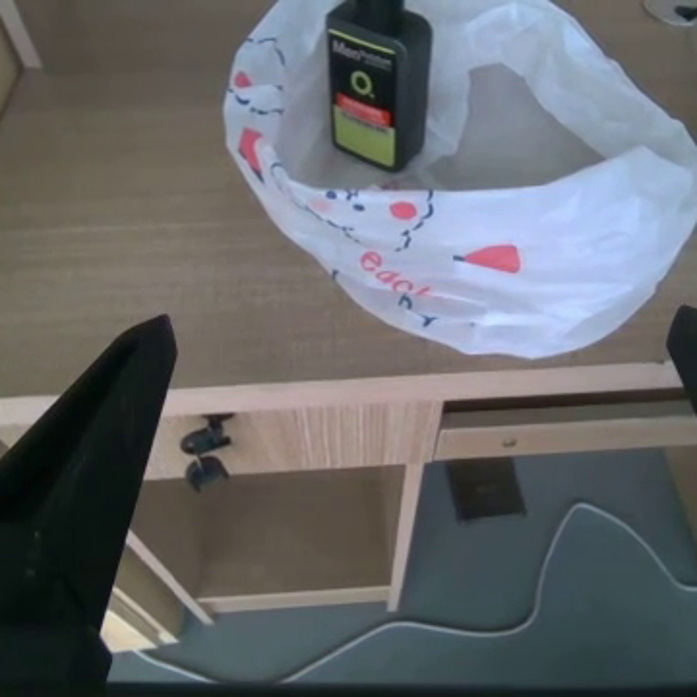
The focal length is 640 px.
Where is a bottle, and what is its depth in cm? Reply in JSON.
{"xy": [376, 78], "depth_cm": 40.2}
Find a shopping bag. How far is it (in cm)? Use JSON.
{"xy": [517, 252], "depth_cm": 29.1}
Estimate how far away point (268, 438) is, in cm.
44.0
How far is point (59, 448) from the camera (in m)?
0.095
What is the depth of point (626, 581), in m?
1.019
